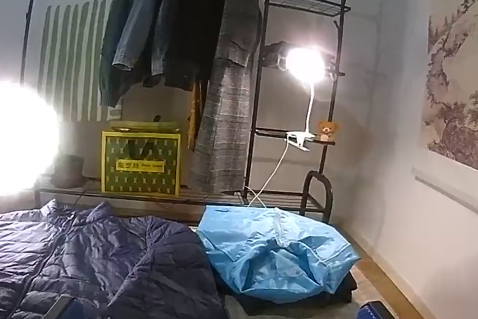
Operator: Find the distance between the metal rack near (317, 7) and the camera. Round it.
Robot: That's 4 feet.
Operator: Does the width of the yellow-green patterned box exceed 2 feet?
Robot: No
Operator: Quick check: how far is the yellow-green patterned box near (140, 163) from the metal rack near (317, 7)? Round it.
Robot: Roughly 3 feet.
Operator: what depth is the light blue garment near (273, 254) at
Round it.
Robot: Somewhere near 2 feet.
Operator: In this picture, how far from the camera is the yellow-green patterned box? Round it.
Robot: That's 4 feet.
